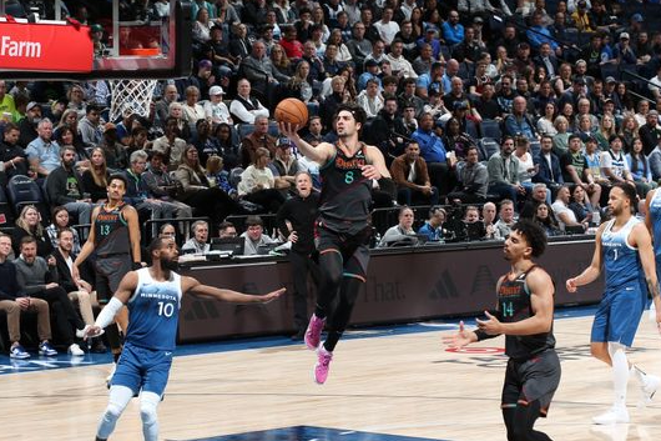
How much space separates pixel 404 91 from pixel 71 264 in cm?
839

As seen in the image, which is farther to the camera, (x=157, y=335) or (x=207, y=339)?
(x=207, y=339)

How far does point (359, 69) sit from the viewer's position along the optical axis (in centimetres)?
2532

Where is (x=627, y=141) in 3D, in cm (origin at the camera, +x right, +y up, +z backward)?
(528, 139, -2672)

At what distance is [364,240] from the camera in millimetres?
13414

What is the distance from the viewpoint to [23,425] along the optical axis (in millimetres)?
12777

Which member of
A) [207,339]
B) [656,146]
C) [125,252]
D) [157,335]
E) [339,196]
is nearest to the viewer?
[157,335]

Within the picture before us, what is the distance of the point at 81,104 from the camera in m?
21.1

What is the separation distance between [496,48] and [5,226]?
12938 mm

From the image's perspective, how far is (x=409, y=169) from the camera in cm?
2264

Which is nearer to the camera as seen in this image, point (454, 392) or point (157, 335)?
point (157, 335)

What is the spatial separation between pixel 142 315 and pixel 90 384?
5108 millimetres

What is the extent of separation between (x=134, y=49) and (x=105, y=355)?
4446 mm

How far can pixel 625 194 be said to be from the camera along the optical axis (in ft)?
41.6

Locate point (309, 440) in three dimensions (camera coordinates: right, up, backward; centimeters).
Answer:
(-16, -175, -1194)

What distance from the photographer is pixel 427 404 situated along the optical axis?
13834mm

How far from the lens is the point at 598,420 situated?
12.6 m

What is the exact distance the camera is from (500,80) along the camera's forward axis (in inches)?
1042

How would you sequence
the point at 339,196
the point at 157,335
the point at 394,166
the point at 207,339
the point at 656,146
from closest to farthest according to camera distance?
1. the point at 157,335
2. the point at 339,196
3. the point at 207,339
4. the point at 394,166
5. the point at 656,146

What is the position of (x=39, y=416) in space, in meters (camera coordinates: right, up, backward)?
(-2.57, -1.73, -13.24)

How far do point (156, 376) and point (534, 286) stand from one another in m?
2.75

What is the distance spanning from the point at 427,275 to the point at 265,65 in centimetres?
448
